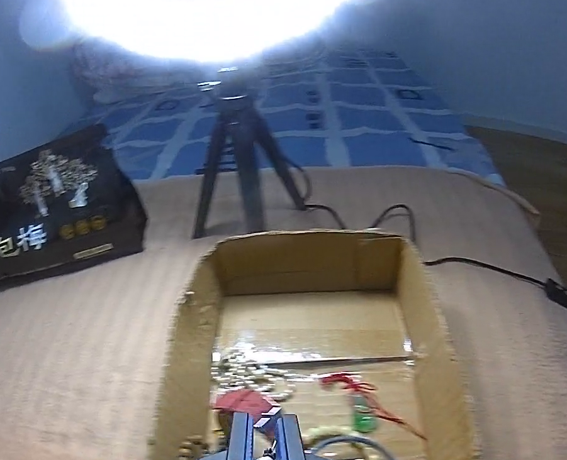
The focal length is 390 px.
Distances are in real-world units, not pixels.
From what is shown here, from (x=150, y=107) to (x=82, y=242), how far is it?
652 mm

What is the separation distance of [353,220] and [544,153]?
145.6 centimetres

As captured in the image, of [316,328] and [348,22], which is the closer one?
[316,328]

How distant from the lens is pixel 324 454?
22.4 centimetres

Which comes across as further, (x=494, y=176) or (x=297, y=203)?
(x=494, y=176)

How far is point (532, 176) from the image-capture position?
48.46 inches

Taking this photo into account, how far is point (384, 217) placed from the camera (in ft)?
1.448

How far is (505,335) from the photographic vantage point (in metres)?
0.298

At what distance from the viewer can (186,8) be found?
0.892 ft

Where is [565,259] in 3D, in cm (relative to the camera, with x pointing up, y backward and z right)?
(-3.0, -87.7, 78.8)

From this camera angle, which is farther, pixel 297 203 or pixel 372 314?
pixel 297 203

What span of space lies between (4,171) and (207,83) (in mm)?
258

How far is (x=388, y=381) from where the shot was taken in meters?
0.269

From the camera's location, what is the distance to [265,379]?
0.277 meters

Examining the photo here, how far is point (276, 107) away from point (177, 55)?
0.547 meters

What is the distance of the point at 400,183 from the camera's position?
1.668ft

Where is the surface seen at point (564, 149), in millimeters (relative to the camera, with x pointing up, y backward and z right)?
(462, -1444, 1294)
